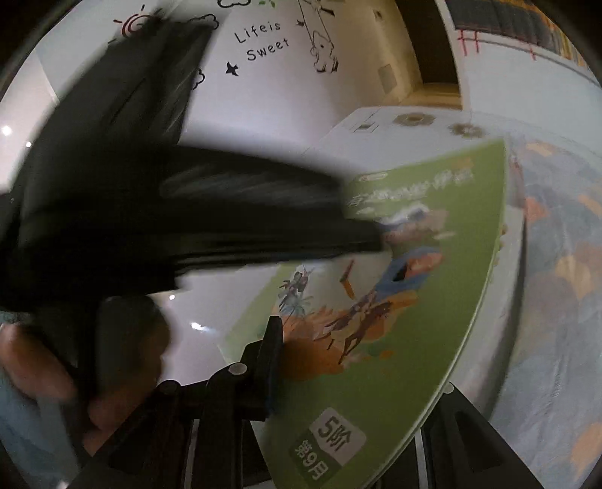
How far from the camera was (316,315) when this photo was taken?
124mm

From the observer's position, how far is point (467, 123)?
10.34 inches

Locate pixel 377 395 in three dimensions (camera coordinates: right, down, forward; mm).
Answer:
(27, 46, 70)

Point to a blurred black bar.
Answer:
[225, 210]

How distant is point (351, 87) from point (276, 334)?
2197 mm

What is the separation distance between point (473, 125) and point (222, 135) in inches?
44.48

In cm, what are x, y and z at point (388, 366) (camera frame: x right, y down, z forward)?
(3.2, 3.7, 7.6)

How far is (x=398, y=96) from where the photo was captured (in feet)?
6.984

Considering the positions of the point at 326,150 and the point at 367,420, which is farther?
the point at 326,150

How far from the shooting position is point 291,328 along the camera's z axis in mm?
130

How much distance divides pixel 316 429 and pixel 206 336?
0.168 meters

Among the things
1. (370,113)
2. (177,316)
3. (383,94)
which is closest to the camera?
(177,316)

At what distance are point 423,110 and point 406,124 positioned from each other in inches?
3.73

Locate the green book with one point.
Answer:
(414,301)

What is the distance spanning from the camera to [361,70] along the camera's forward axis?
1.575 metres

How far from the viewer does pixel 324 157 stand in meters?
0.338

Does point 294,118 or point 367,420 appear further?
point 294,118

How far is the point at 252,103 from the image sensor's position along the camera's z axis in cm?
105.5

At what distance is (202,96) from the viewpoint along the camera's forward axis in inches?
33.41
